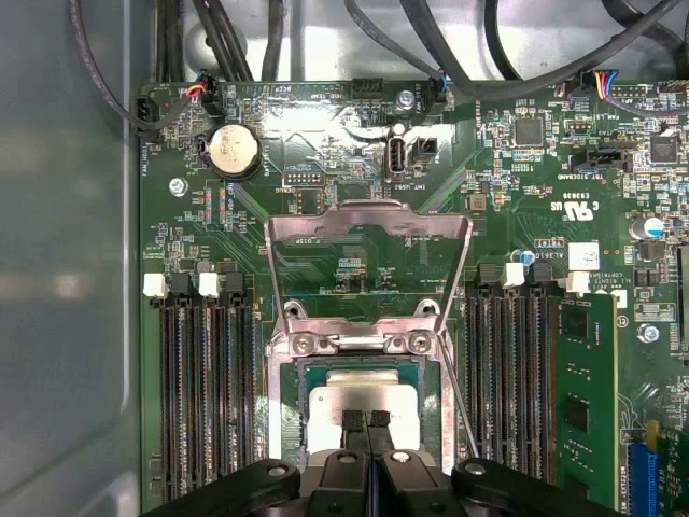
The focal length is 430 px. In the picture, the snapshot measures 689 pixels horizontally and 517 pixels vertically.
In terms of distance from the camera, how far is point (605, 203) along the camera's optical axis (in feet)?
0.59

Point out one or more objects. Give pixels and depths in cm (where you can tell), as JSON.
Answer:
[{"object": "cpu cover", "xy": [369, 223]}, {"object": "green card", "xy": [588, 397], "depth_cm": 15.3}, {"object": "coin battery", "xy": [234, 149], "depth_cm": 17.1}, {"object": "thin locking lever", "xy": [459, 397], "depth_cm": 17.4}]

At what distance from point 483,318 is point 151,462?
0.484ft

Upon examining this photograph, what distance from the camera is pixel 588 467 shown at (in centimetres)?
15.2

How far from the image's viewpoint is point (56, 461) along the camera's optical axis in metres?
0.13

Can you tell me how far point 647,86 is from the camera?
0.18 metres

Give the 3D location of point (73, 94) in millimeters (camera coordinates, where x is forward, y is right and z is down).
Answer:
(136, -87, -55)

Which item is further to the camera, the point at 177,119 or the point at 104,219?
the point at 177,119

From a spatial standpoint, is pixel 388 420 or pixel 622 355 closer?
pixel 388 420

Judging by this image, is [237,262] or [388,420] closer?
[388,420]

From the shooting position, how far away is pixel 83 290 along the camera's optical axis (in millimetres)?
141

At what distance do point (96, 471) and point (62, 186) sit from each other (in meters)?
0.10

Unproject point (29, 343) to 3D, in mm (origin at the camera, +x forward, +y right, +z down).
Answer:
(116, -85, 22)

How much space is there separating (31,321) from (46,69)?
73 millimetres

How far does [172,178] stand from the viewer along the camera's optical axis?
0.578 ft

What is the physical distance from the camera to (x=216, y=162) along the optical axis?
17.1 centimetres

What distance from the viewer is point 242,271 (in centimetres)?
17.5

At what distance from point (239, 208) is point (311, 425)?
3.61 inches
